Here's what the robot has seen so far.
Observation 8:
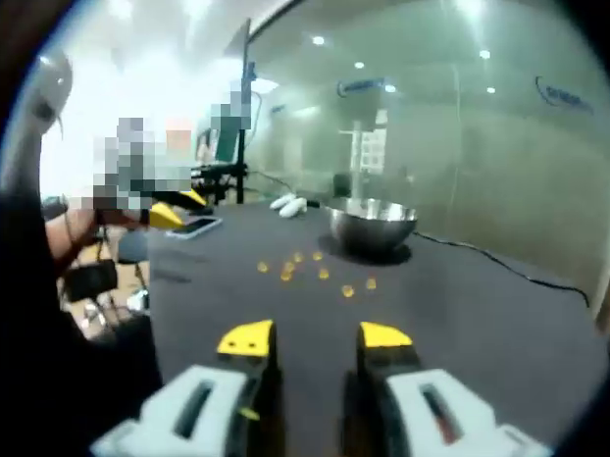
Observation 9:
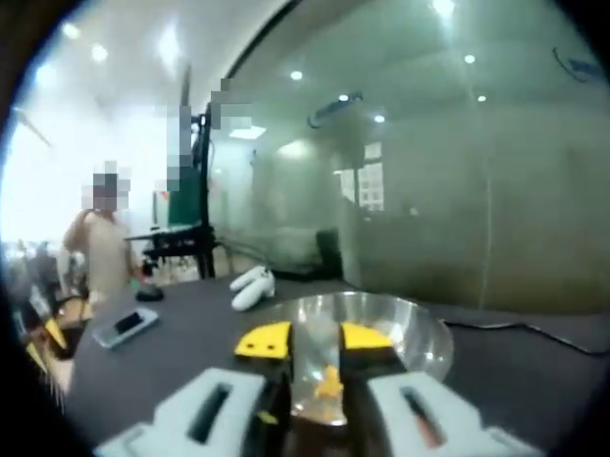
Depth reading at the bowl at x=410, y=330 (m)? 0.18
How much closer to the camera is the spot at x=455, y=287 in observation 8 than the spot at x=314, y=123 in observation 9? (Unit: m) 0.38
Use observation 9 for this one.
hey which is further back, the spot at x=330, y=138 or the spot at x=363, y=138 spot at x=330, y=138
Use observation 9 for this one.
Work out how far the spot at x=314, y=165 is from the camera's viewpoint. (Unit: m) 0.68
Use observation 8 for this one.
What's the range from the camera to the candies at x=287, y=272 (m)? 0.32
